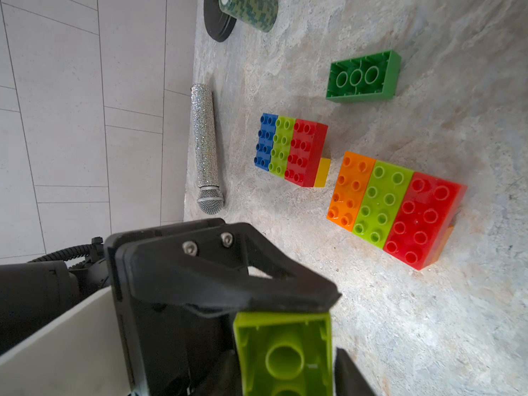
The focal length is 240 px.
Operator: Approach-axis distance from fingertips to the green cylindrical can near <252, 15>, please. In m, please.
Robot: 0.346m forward.
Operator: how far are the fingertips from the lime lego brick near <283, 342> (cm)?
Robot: About 1.6cm from the lime lego brick near <283, 342>.
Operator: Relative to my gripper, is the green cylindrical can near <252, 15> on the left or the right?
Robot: The answer is left.
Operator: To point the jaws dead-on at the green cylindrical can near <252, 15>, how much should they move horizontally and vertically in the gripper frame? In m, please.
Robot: The gripper should go 0.042m left and 0.181m up.
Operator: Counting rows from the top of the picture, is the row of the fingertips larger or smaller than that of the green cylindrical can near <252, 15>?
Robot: The row number is larger for the fingertips.
